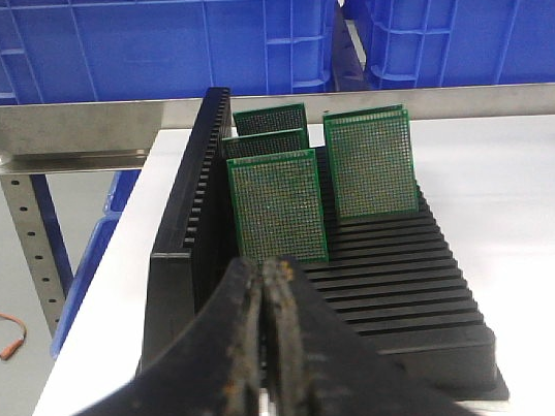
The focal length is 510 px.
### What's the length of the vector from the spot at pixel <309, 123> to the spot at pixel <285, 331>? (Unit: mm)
531 millimetres

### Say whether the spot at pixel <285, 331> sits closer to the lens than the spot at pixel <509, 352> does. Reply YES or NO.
YES

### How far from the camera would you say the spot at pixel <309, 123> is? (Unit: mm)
606 millimetres

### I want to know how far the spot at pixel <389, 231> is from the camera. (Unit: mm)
368 millimetres

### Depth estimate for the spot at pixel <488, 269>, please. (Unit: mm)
381 millimetres

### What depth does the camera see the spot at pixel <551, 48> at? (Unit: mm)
570 millimetres

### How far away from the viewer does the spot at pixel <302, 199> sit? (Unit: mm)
343 millimetres

